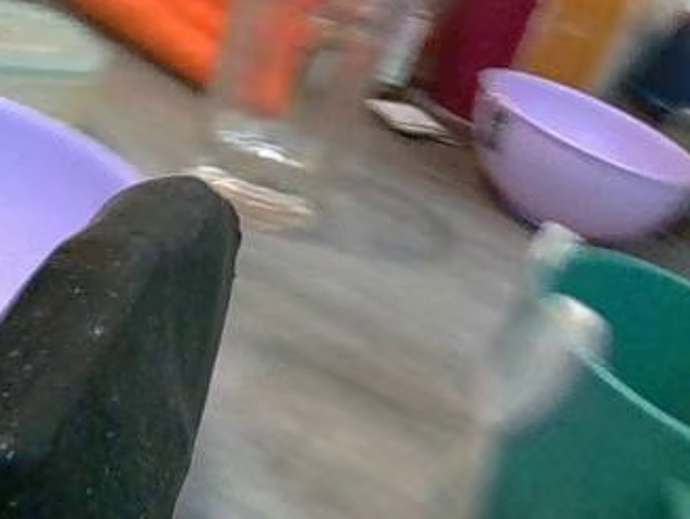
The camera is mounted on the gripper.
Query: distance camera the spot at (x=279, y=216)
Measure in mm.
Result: 365
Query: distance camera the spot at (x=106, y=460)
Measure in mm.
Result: 68
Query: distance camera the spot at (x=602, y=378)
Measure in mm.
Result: 166
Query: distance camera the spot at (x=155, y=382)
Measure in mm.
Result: 76
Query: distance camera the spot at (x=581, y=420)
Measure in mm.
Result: 171
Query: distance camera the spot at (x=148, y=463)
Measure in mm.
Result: 76
